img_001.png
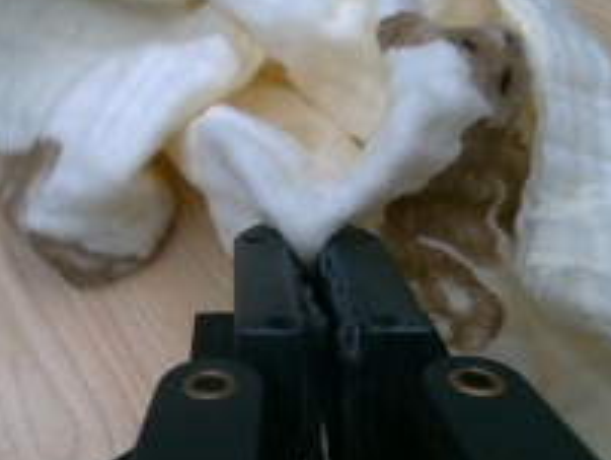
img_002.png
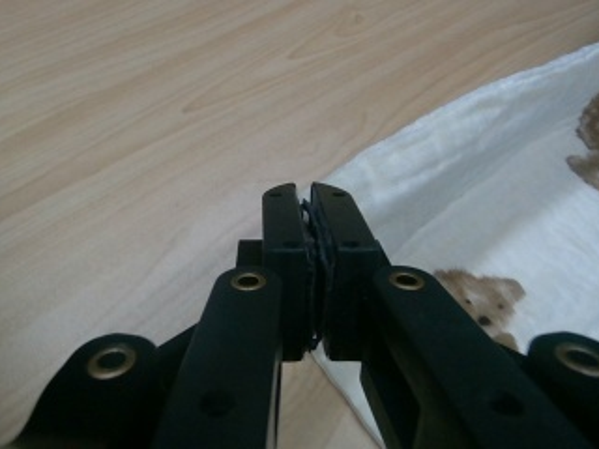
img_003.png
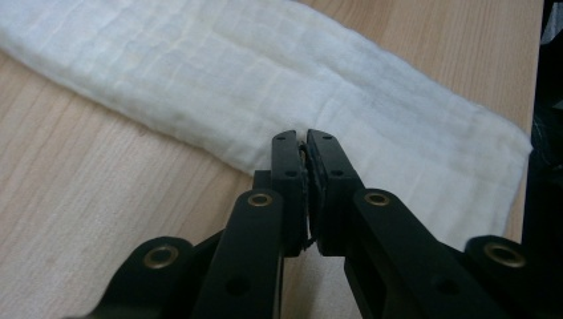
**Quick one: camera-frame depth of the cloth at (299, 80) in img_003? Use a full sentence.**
The depth of the cloth at (299, 80) in img_003 is 113 mm.

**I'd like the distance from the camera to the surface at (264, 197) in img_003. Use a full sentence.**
The surface at (264, 197) in img_003 lies at roughly 75 mm from the camera.

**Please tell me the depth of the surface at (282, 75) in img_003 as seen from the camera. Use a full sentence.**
The z-distance from the camera to the surface at (282, 75) in img_003 is 113 mm.

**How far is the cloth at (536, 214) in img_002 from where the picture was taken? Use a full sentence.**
Relative to the camera, the cloth at (536, 214) in img_002 sits at a depth of 217 mm.

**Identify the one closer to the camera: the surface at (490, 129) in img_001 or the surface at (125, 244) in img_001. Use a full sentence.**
Weighing the surface at (490, 129) in img_001 against the surface at (125, 244) in img_001 for camera distance, the nearer is the surface at (490, 129) in img_001.

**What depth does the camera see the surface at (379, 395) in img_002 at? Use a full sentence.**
The surface at (379, 395) in img_002 is at a depth of 76 mm.

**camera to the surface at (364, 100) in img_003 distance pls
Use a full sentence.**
The surface at (364, 100) in img_003 lies at roughly 115 mm from the camera.

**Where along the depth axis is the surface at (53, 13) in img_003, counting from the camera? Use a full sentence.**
The camera sees the surface at (53, 13) in img_003 at a depth of 121 mm.

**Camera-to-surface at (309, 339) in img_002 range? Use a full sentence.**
The distance from the camera to the surface at (309, 339) in img_002 is 88 mm.

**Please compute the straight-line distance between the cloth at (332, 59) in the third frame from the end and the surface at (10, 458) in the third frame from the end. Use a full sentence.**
A straight line from the cloth at (332, 59) in the third frame from the end to the surface at (10, 458) in the third frame from the end would be 105 mm long.

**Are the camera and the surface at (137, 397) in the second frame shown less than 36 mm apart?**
no

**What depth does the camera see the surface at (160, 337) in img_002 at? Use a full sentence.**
In camera coordinates, the surface at (160, 337) in img_002 has a depth of 167 mm.

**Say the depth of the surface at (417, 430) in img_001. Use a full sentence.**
From where the picture was taken, the surface at (417, 430) in img_001 is about 76 mm away.

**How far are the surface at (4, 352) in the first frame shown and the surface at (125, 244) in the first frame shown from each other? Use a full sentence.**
The real-world distance between the surface at (4, 352) in the first frame shown and the surface at (125, 244) in the first frame shown is approximately 37 mm.

